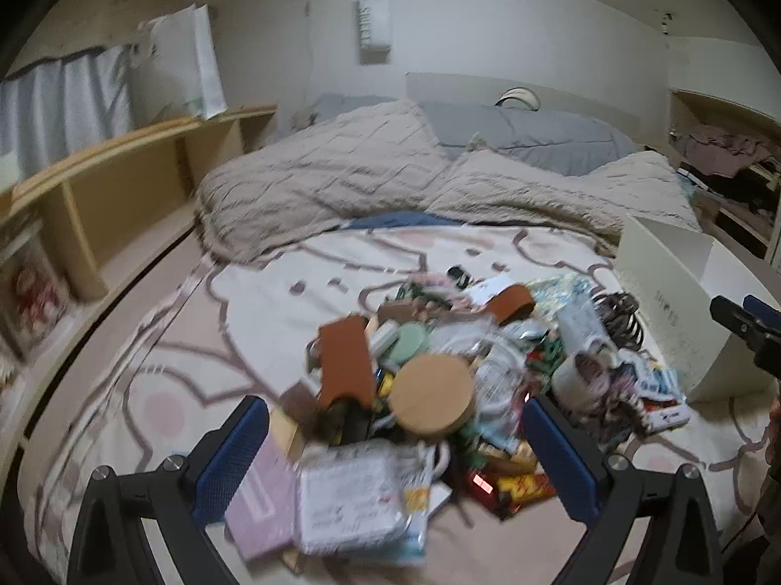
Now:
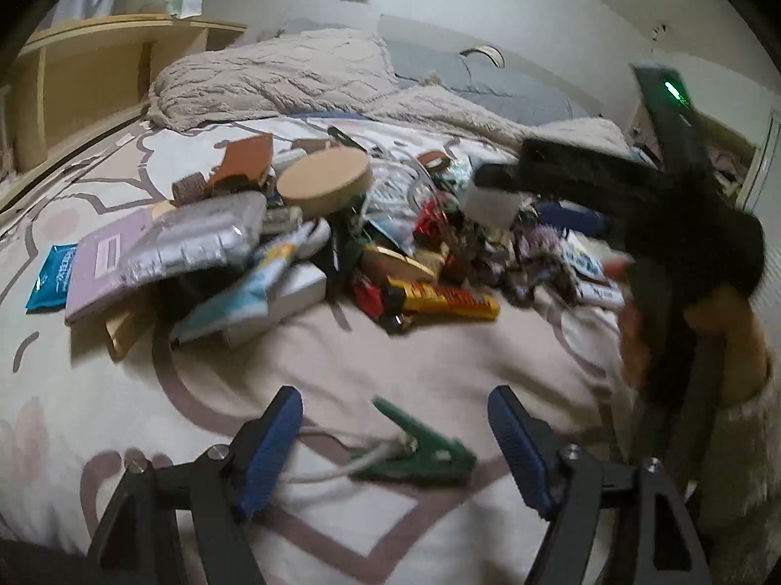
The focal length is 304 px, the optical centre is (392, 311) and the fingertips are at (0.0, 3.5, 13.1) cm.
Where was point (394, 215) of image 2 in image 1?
[499, 417]
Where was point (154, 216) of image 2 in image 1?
[280, 443]
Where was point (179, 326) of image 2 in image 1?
[348, 554]
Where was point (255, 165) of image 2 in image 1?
[362, 380]
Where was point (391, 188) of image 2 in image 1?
[493, 392]
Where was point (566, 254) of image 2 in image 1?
[640, 388]
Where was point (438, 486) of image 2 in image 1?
out of view
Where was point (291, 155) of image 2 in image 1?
[385, 334]
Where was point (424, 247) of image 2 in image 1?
[524, 438]
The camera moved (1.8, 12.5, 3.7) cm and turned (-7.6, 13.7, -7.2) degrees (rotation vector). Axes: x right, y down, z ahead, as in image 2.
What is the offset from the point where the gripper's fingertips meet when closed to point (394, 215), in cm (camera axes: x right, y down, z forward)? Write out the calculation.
In image 1: (499, 417)
Lens distortion: too large to triangulate
Estimated depth ≈ 20.5 cm
Right of the camera ≈ 0.1 cm
Down from the camera ≈ -6.7 cm
Offset = (right, down, depth) − fingertips = (0.1, -6.7, 20.5) − (0.0, 3.5, 13.1) = (0.1, -10.2, 7.4) cm
Between the fingers? no
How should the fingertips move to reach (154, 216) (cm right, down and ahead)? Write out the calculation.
In image 1: (280, 443)
Lens distortion: too large to triangulate
Estimated depth ≈ 15.7 cm
Right of the camera ≈ -16.8 cm
Down from the camera ≈ -6.7 cm
Offset = (right, down, depth) − fingertips = (-16.8, -6.7, 15.7) − (0.0, 3.5, 13.1) = (-16.8, -10.2, 2.6) cm
Between the fingers? no
